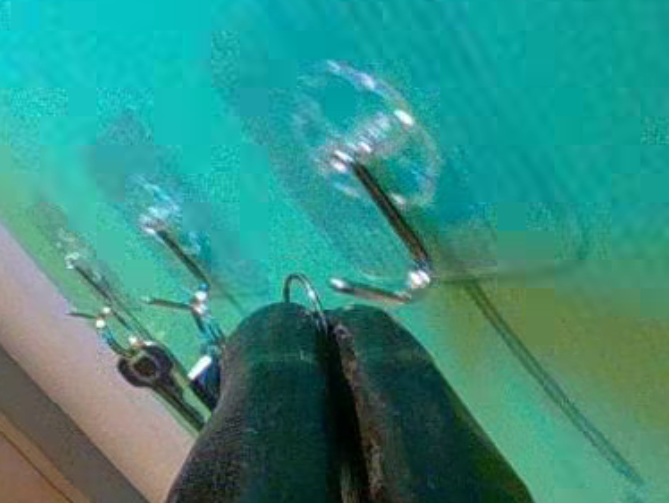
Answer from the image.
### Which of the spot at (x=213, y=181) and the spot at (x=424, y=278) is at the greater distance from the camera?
spot at (x=213, y=181)

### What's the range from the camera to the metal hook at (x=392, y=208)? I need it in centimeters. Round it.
12

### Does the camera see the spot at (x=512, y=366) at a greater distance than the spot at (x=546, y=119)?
Yes.

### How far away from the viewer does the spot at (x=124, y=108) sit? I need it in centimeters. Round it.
16

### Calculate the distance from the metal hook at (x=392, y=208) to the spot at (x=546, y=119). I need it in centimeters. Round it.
3

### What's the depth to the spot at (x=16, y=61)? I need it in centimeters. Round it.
19

